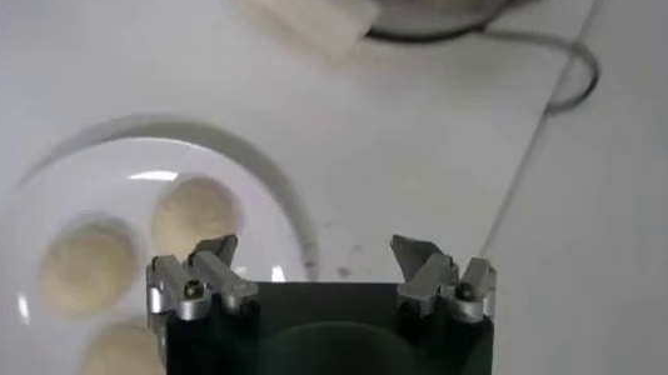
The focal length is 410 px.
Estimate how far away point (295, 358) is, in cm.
12.3
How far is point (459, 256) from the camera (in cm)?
45.4
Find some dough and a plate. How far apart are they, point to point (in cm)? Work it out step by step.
Dough: at (195, 213), depth ≈ 39.6 cm
Plate: at (106, 184), depth ≈ 38.0 cm
Gap across the image ≈ 8.4 cm
Depth gap = 39.6 − 38.0 = 1.6 cm
Total distance = √(gap across the image² + depth gap²) = √(8.4² + 1.6²) = 8.6 cm
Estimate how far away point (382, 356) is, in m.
0.123
